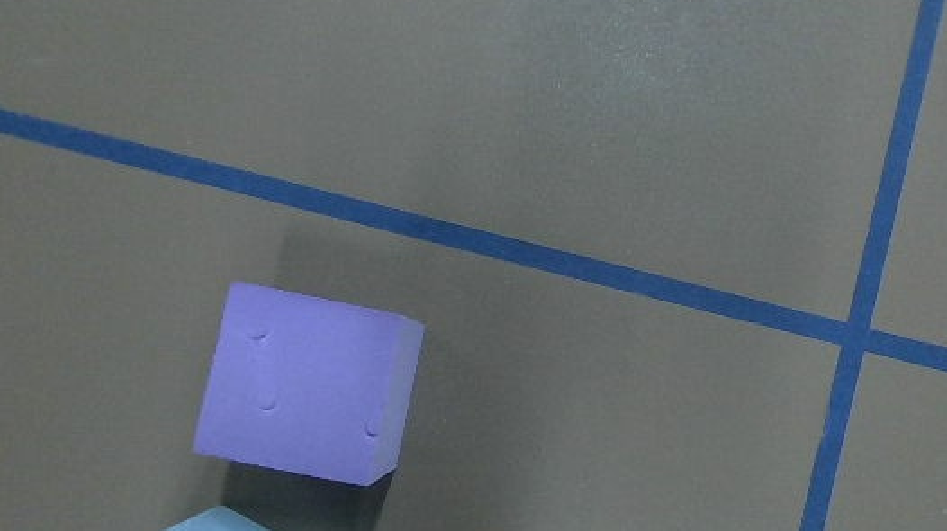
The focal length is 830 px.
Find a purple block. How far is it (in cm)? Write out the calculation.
Location: (312, 373)
Endpoints: (291, 470), (326, 301)
Span in the image = sqrt((326 - 291)^2 + (470 - 301)^2) = 173 px
True span ≈ 5.9 cm
Depth = focal length * true span / span in the image = 830 * 5.9 / 173 = 28.3 cm
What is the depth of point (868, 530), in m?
0.351
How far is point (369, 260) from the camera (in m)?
0.350
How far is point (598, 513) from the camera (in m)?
0.346
